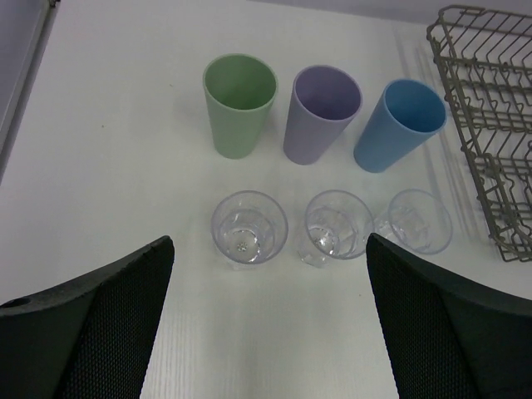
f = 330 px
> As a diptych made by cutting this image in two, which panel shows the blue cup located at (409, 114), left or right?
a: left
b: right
b
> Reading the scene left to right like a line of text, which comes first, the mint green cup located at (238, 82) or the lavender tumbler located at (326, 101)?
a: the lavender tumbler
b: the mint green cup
b
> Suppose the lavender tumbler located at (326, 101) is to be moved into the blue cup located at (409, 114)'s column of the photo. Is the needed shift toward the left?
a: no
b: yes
a
